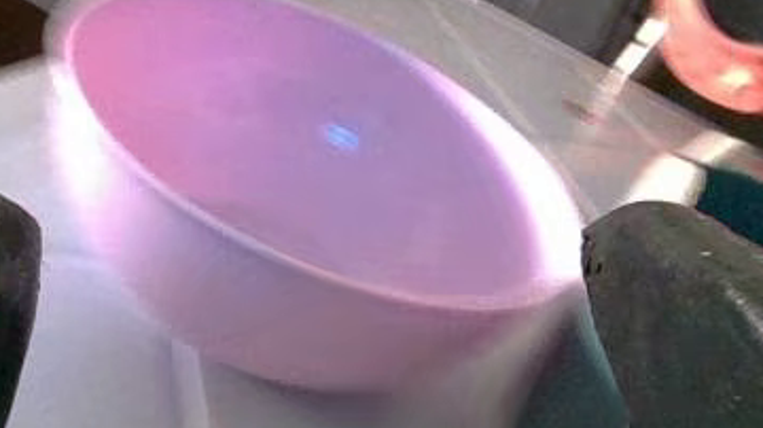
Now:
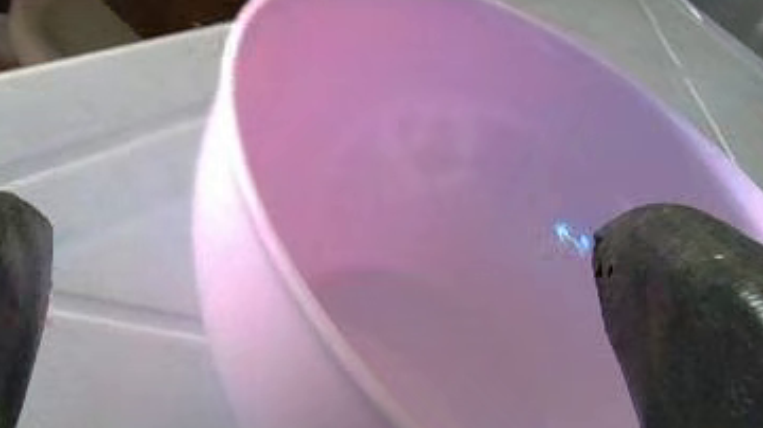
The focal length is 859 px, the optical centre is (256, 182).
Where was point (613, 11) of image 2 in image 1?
[398, 5]
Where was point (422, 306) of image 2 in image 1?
[255, 226]
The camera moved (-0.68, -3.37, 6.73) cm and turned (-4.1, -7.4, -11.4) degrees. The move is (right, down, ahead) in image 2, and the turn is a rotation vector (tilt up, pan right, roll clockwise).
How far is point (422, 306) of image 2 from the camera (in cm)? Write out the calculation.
In image 1: (255, 226)
Lens distortion: small
With the camera's turn undone = (255, 226) rotated by (4.1, 7.4, 11.4) degrees = (363, 175)
Shift in y = 175 − 306 = -131 px
Pixels from centre = 175 − 182 = -7 px
Depth = (focal length × move down − pixels from centre × move ahead) ÷ shift = (859 × (-3.37) − (-7) × 6.73) ÷ (-131) = (-2894.83 − (-47.11)) ÷ (-131) = -2847.72 ÷ (-131) = 21.7 cm
